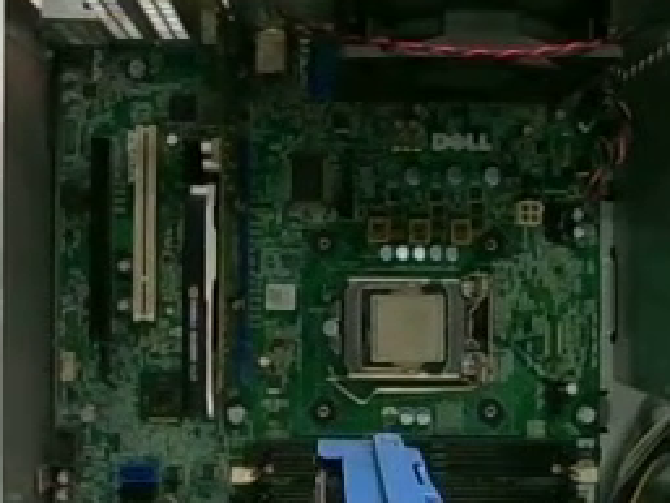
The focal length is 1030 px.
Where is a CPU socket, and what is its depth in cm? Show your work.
Pixel: (415, 332)
Edges: (342, 332), (488, 332)
Apparent size = 488 - 342 = 146 px
Real size ~ 6.5 cm
Distance = focal length * real size / apparent size = 1030 * 6.5 / 146 = 45.9 cm
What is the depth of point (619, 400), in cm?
47.3
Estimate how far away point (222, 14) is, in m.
0.387
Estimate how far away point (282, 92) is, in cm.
46.3
